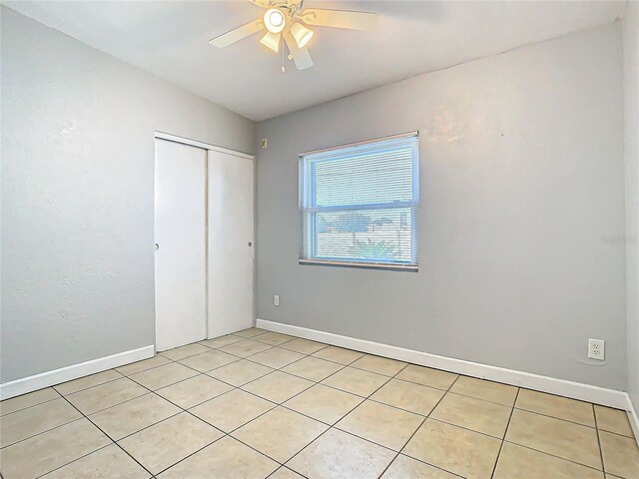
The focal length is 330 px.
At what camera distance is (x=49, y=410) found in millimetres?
2055

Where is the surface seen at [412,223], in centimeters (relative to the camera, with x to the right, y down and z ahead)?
(80, -14, 285)

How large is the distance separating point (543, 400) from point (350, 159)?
2413 millimetres

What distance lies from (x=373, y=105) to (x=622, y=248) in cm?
213

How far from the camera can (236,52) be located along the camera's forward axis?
8.56 ft

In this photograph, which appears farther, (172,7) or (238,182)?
(238,182)

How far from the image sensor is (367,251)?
3.12 meters

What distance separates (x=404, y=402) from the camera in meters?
2.14

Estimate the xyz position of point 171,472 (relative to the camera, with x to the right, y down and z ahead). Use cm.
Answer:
(-67, 105, 149)

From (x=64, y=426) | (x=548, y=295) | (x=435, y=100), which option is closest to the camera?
(x=64, y=426)

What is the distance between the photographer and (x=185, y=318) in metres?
3.38

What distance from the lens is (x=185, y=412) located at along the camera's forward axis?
79.4 inches

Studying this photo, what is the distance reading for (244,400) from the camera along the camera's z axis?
2.17m

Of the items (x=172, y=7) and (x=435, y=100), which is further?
(x=435, y=100)

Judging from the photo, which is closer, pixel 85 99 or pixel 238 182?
pixel 85 99

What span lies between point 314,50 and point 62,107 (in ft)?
6.31

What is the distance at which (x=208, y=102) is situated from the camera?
3.49 meters

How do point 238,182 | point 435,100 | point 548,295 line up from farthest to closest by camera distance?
point 238,182, point 435,100, point 548,295

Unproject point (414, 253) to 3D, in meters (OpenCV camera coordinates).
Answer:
(0.81, 0.12, 2.84)

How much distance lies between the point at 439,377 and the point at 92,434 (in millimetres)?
2268

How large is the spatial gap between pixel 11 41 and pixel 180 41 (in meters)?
1.07

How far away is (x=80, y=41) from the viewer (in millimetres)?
2537

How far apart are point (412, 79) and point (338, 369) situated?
250 cm
